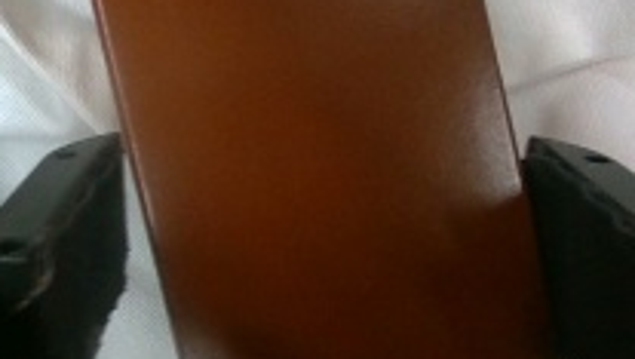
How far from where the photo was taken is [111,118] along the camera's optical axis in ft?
0.411

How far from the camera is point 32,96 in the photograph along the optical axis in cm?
12.9

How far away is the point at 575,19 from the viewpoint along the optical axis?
0.142 meters

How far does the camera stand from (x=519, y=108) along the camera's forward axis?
0.501ft

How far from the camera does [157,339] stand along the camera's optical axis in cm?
14.5

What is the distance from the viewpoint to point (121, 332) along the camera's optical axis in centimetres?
14.5

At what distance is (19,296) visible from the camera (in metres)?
0.066

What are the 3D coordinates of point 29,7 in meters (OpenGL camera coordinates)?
(-0.055, 0.033, -0.122)

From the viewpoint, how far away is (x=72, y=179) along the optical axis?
82mm

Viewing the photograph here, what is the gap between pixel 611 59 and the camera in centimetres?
14.4
